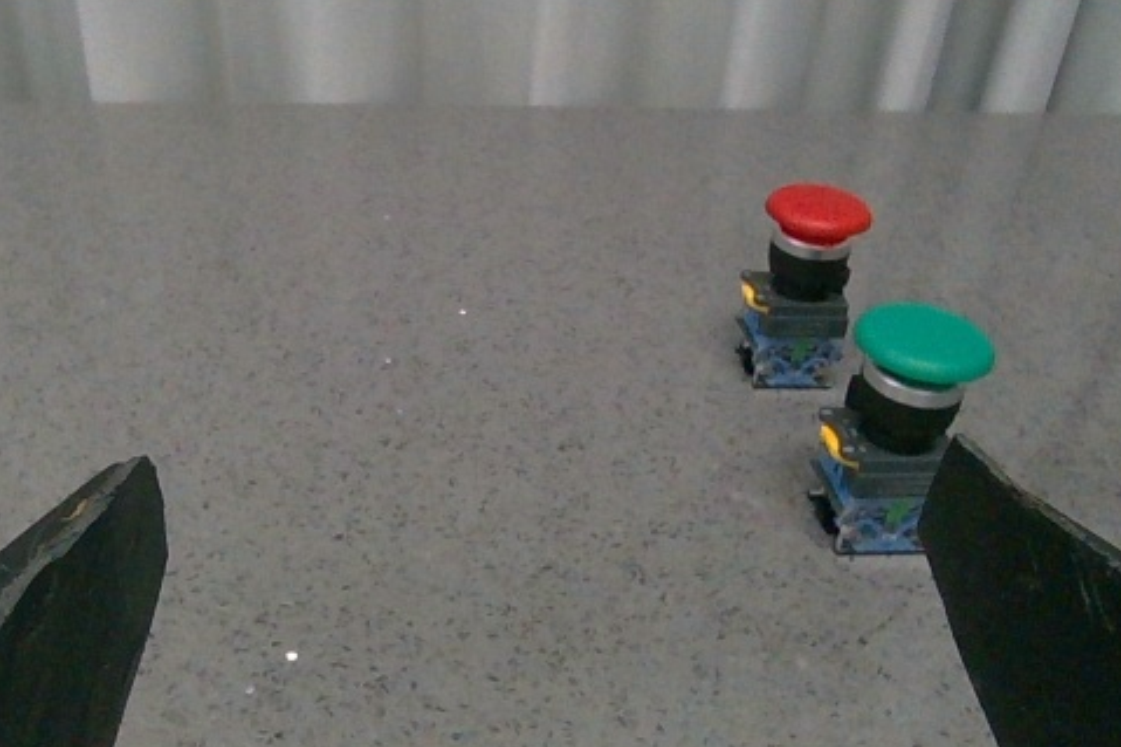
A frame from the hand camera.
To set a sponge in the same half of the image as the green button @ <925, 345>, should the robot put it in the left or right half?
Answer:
right
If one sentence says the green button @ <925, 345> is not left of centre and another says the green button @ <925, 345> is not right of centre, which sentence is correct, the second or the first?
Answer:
the first
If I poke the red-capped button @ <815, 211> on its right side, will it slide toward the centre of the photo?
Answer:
yes
